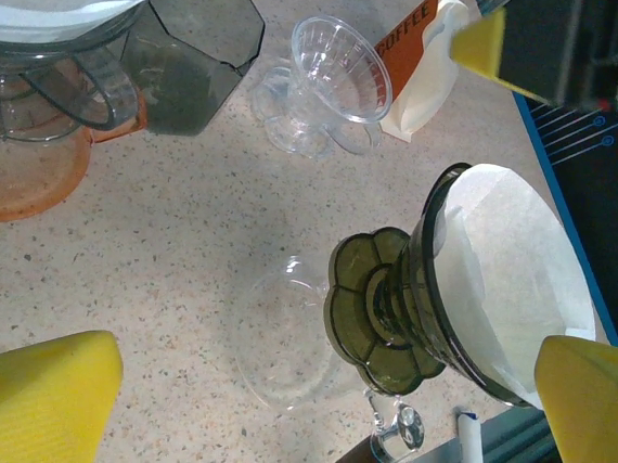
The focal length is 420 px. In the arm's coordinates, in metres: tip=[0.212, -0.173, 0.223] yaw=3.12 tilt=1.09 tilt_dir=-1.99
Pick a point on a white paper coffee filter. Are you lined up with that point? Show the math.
White paper coffee filter: pixel (519, 294)
Going straight down, the gripper lands at: (111, 393)
Error right in the image ≈ 0.130 m
Error up in the image ≈ 0.041 m
Image right, in the arm's axes = (cos(yaw), sin(yaw)) = (cos(3.12), sin(3.12)) = (-1.000, 0.022)
Image up, in the arm's axes = (-sin(yaw), cos(yaw)) = (-0.022, -1.000)
Move = error right · image right + error up · image up = 0.130 · (-1.000, 0.022) + 0.041 · (-0.022, -1.000) = (-0.131, -0.038) m
Goal = tip + move = (0.212, -0.173) + (-0.131, -0.038) = (0.081, -0.211) m
Distance to move = √((-0.131)² + (-0.038)²) = 0.136 m
Lined up (within 0.02 m)? 0.136 ≥ 0.02, so no
